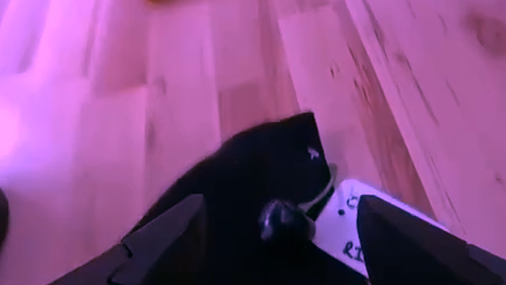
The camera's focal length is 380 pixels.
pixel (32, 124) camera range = 24.4 centimetres
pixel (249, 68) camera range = 22.9 centimetres
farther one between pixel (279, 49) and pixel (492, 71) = pixel (279, 49)
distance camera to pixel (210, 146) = 20.4 centimetres
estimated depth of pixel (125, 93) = 24.0 centimetres
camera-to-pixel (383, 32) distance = 22.2 centimetres
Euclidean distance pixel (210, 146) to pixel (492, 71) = 15.0 centimetres
